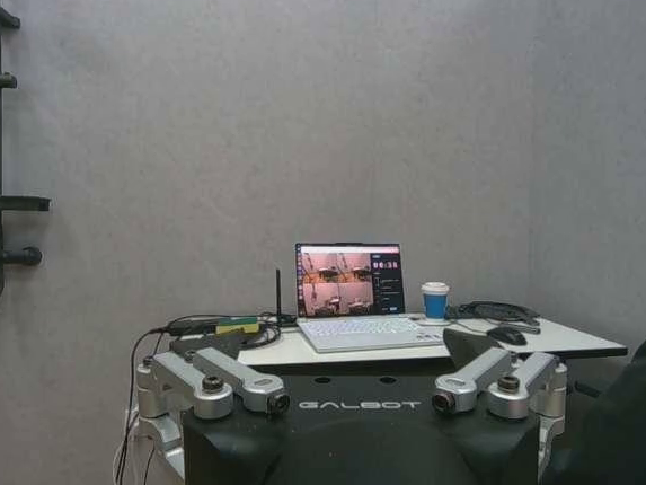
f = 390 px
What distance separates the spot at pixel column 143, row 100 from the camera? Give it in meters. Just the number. 1.14
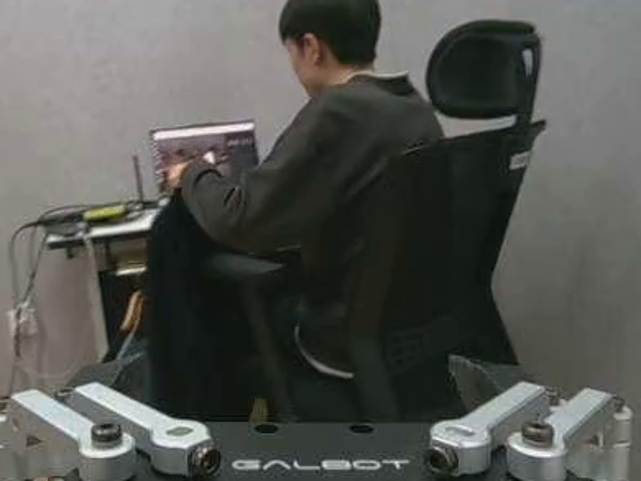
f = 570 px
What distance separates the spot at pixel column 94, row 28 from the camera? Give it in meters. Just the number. 1.63
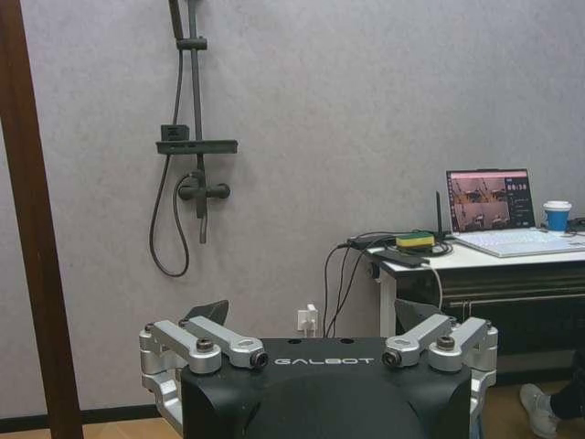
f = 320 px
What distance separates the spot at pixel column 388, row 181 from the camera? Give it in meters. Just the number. 1.18
